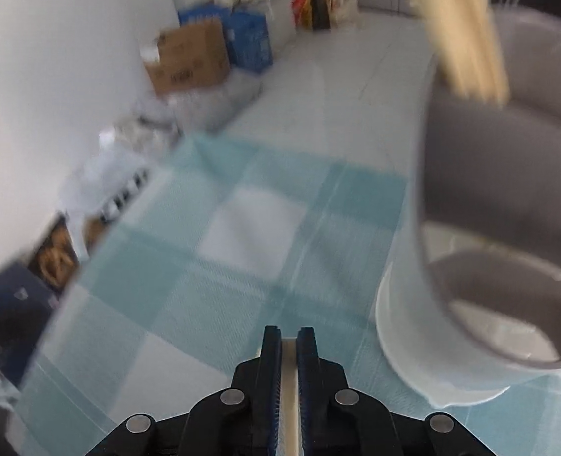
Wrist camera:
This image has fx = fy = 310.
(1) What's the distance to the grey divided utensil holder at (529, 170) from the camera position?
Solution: Close to 0.091m.
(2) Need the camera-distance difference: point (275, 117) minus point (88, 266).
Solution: Around 0.804m, I think.
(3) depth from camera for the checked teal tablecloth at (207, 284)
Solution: 0.224m, roughly.
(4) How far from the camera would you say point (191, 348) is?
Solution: Depth: 0.197m.
